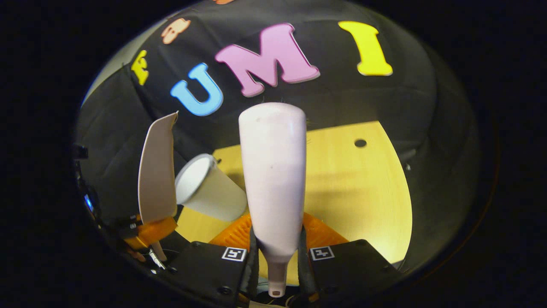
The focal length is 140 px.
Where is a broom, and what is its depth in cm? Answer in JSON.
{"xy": [273, 171], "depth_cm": 7.5}
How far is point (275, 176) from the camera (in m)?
0.076
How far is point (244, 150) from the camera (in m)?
0.081
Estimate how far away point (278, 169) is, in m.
0.075
